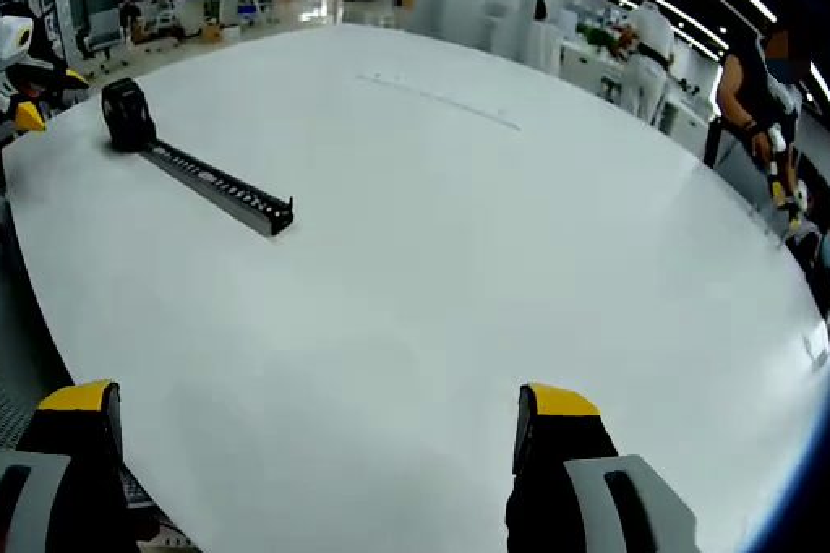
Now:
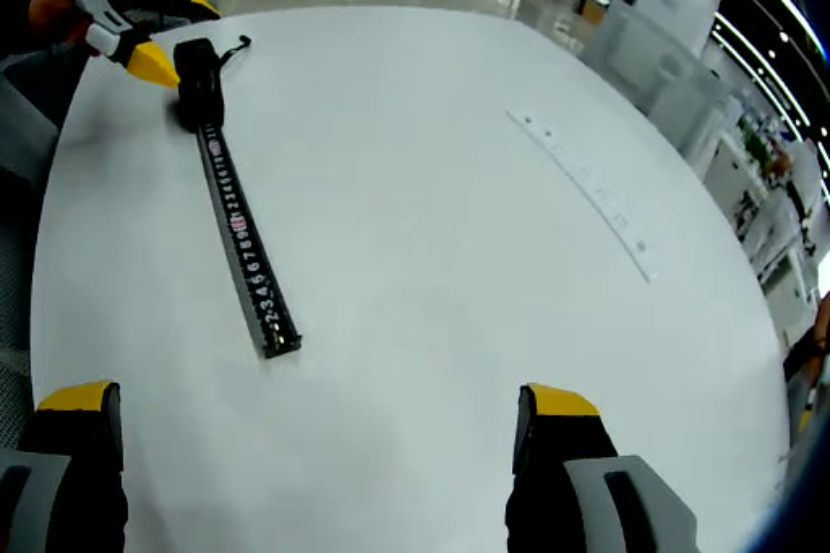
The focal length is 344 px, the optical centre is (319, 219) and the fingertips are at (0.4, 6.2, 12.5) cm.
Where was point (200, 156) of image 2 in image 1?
[150, 163]
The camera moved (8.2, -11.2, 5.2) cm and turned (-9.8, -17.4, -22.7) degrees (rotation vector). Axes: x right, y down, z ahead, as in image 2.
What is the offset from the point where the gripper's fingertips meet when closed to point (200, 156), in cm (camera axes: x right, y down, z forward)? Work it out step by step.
Same point in image 1: (150, 163)
Lens distortion: too large to triangulate
Depth by eye: about 31.4 cm
Right of the camera: about -11.6 cm
Down from the camera: about -6.1 cm
Offset = (right, down, depth) - fingertips = (-11.6, -6.1, 31.4) - (0.4, 6.2, 12.5) = (-12.0, -12.3, 18.9) cm
Would the fingertips close on that exact spot? no
